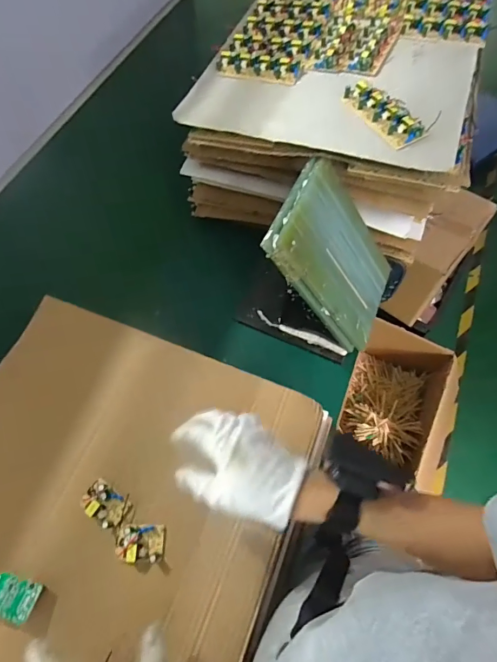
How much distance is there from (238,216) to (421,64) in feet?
1.26

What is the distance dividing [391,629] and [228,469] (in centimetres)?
16.8

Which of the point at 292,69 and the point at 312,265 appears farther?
the point at 292,69

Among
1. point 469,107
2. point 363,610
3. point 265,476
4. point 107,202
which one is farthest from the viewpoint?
point 107,202

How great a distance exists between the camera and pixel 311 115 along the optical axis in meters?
0.58

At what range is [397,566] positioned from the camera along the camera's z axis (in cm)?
42.4

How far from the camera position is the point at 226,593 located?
1.341ft

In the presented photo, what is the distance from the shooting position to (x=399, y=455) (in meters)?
1.12

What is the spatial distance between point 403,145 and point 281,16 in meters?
0.39

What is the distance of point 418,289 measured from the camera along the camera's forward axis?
44.56 inches

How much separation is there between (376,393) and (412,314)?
28.2 centimetres

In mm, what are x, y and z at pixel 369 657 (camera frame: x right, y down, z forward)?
(71, 193, 227)

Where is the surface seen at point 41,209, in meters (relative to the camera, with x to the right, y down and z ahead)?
(-0.391, -0.228, 0.729)

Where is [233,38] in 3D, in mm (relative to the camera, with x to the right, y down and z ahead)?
(-26, -511, 674)

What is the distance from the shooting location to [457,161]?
534 millimetres

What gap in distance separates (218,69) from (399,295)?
0.82 metres

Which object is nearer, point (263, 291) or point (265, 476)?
point (265, 476)

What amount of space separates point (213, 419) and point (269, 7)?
0.77 m

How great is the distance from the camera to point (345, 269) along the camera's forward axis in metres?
0.59

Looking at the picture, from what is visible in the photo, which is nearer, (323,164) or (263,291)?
(323,164)

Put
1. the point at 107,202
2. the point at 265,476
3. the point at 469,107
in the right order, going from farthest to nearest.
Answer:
the point at 107,202
the point at 469,107
the point at 265,476

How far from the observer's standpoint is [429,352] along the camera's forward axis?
1213 millimetres

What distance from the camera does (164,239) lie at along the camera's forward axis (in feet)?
2.74
